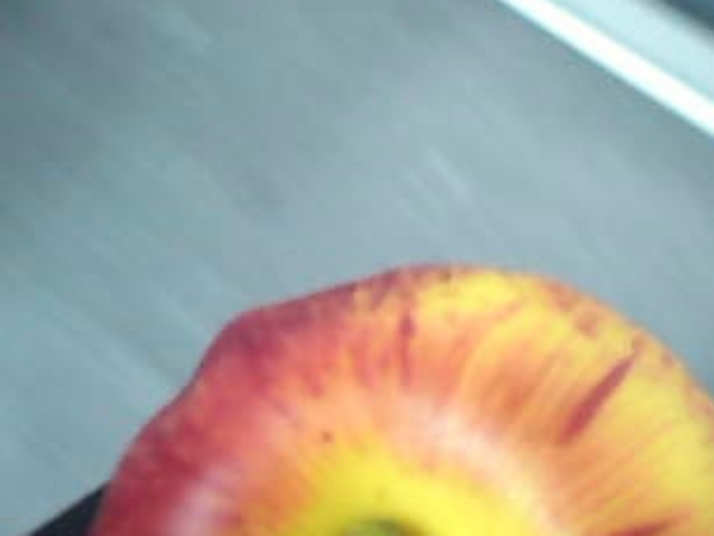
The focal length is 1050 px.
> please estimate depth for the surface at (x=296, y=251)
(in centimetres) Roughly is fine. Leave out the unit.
38
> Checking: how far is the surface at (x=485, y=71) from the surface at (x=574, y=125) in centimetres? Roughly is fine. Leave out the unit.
4
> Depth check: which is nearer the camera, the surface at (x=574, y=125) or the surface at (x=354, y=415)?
surface at (x=354, y=415)
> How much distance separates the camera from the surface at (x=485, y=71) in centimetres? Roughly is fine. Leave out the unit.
39
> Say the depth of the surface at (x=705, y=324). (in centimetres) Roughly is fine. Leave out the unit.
35
